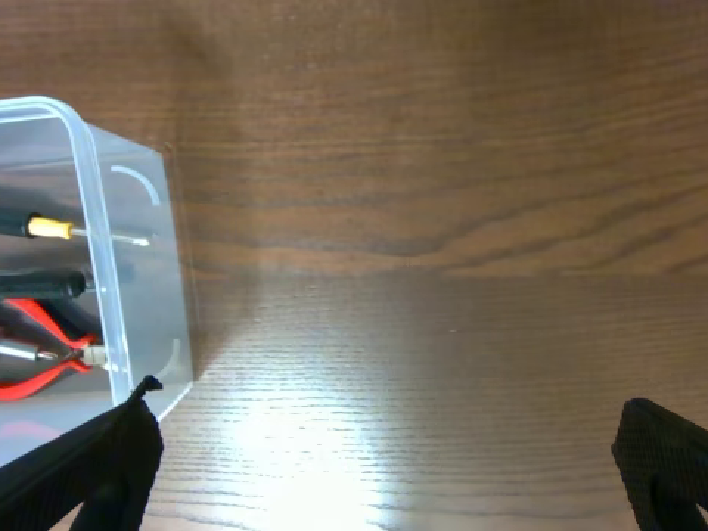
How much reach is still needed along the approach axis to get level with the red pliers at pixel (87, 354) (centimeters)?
around 18.8 centimeters
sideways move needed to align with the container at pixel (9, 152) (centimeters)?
left: 24.8 centimeters
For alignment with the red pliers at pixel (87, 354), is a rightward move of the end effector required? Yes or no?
no
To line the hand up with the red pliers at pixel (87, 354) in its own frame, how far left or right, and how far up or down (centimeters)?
left: 19.8 centimeters, down: 11.5 centimeters
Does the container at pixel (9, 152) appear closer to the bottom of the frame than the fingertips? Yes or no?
no
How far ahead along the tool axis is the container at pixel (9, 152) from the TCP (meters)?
around 0.241 meters
